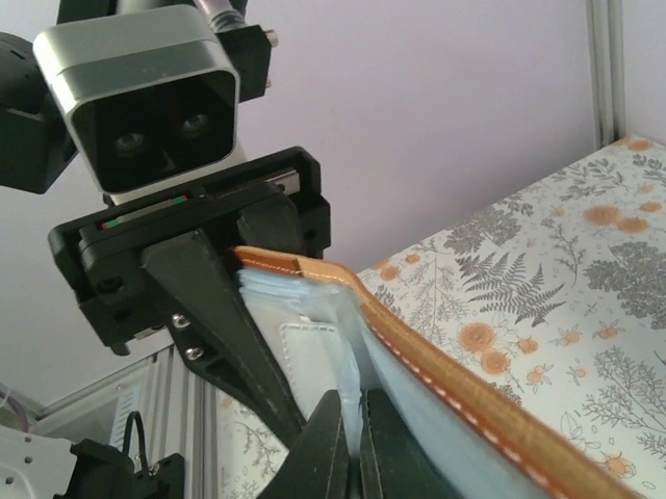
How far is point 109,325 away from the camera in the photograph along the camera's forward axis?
173 mm

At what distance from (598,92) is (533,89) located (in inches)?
4.29

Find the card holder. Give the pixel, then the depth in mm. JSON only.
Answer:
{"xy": [451, 379], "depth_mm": 73}

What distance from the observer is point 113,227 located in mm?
152

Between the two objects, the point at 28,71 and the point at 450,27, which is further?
the point at 450,27

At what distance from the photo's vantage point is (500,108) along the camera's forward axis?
24.70 inches

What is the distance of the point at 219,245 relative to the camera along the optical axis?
16.1cm

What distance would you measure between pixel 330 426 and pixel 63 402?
80.2cm

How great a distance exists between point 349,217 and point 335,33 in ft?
0.821

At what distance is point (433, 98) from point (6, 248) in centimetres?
58.9

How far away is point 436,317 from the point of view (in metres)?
0.543

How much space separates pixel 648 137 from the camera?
626 mm

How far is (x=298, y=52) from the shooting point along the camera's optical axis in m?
0.534

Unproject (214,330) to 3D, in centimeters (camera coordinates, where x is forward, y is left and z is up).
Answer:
(13.5, 3.5, -2.4)

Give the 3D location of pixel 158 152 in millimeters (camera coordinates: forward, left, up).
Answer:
(135, 52, 29)

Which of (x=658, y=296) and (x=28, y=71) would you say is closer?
(x=28, y=71)

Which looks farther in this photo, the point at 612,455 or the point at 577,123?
the point at 577,123

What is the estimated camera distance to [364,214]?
67.0 centimetres
